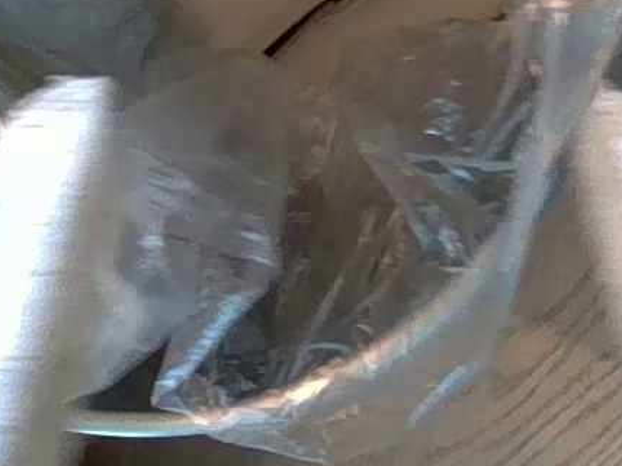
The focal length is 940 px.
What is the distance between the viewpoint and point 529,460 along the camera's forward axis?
0.532 metres

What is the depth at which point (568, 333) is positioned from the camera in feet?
1.631

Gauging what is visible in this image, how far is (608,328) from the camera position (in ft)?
1.615

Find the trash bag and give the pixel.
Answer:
(34, 3)

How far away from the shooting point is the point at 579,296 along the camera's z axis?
1.604 ft

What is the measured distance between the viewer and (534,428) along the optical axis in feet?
1.720
